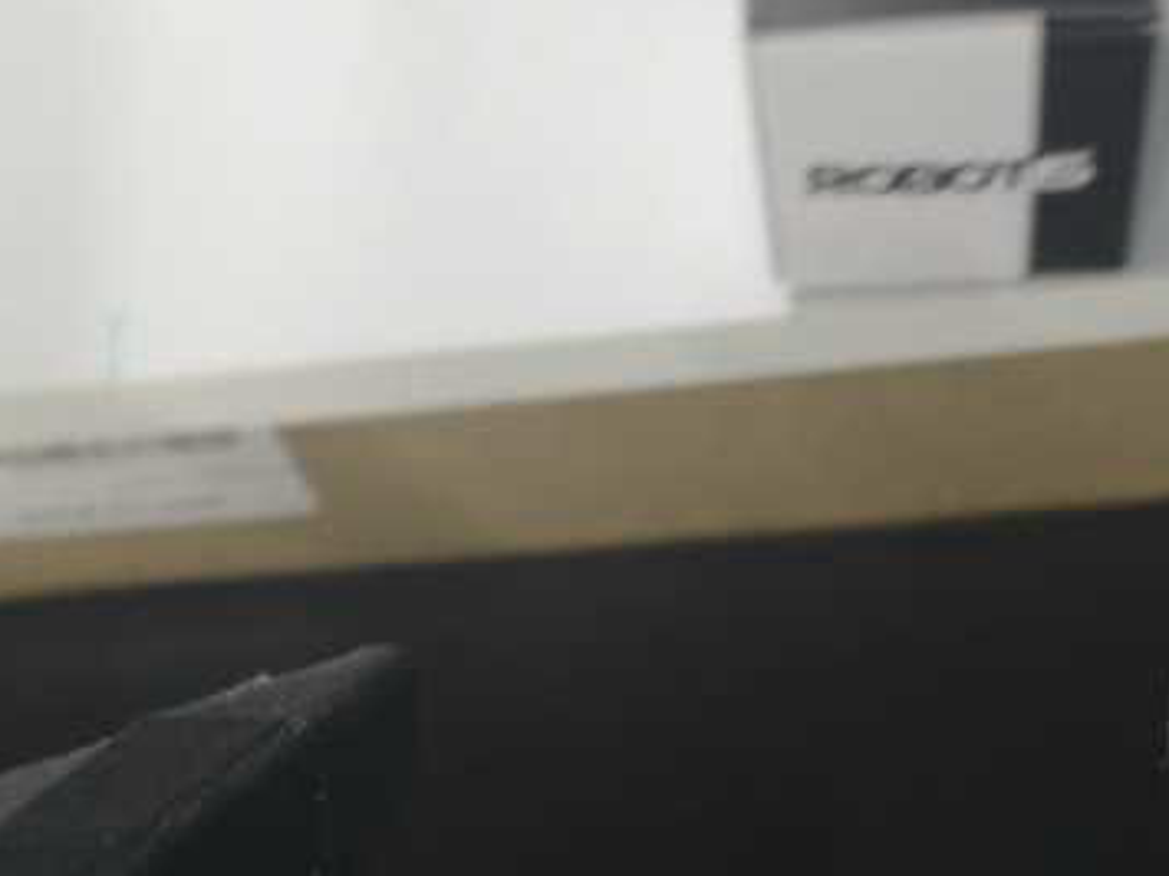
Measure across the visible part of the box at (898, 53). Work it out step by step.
Physical size ≈ 4.6 cm
Opposite edges: (753, 58), (1151, 47)
Size in the image = √((1151 - 753)² + (58 - 47)²) = 398 px
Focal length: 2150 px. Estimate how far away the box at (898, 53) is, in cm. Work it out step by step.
Distance = focal length · physical size / size in the image = 2150 · 4.6 / 398 = 24.8 cm
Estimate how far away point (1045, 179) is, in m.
0.270
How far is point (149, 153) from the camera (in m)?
0.311
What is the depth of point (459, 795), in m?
0.383
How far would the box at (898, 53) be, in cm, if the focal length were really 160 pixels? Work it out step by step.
Distance = focal length · physical size / size in the image = 160 · 4.6 / 398 = 1.8 cm
